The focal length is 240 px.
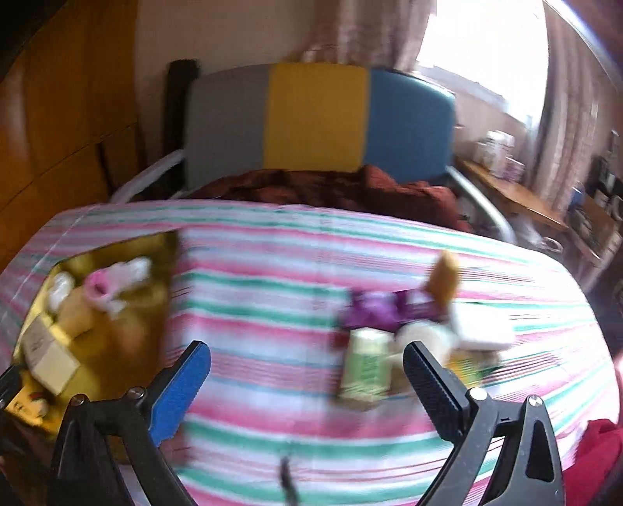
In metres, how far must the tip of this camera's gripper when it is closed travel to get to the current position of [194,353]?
0.06

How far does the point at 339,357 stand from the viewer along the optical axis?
22.8 centimetres

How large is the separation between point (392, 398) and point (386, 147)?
2.855 ft

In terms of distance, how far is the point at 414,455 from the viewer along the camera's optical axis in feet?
0.49

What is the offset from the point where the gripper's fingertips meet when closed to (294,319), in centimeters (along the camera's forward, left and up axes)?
(12.9, 1.4, -1.7)

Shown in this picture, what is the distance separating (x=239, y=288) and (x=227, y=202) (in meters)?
0.24

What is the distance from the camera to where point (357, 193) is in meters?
0.68

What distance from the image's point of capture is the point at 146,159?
1128 mm

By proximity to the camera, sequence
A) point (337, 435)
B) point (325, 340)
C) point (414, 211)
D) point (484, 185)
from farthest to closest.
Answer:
point (484, 185) → point (414, 211) → point (325, 340) → point (337, 435)

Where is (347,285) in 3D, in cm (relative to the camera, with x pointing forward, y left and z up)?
(30.2, -5.3, -1.8)

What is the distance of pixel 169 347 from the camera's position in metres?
0.17

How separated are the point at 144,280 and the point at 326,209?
331mm

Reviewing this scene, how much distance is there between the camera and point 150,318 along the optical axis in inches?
9.51

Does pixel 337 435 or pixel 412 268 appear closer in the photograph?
pixel 337 435

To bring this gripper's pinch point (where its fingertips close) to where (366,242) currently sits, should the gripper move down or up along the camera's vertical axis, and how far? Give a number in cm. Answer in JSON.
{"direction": "up", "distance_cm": 8.3}

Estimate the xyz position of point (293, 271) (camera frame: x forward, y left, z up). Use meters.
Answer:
(0.313, 0.017, -0.001)

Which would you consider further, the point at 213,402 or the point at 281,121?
the point at 281,121

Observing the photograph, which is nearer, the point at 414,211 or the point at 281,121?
the point at 414,211

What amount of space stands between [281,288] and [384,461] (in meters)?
0.22

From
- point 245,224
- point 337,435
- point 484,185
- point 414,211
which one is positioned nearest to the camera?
point 337,435

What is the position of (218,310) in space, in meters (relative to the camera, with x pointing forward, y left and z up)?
(0.259, 0.100, -0.045)

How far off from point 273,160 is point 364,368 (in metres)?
0.86

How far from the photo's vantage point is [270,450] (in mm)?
155

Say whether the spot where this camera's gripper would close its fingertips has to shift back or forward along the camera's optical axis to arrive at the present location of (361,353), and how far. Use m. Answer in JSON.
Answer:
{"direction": "forward", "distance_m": 0.073}

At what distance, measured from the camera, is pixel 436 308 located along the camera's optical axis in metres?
0.25

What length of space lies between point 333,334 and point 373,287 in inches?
3.63

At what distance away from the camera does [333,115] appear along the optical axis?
749 millimetres
